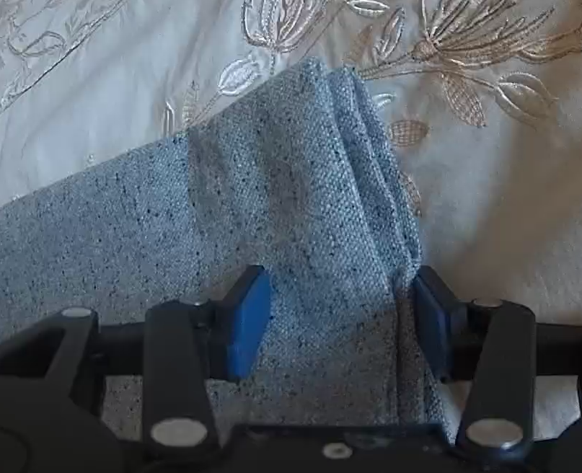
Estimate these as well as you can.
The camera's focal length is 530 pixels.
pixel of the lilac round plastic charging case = Lilac round plastic charging case not visible.
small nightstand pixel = Not visible.
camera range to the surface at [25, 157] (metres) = 0.24
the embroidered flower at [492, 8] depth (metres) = 0.11
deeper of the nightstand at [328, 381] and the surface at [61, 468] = No nightstand visible.
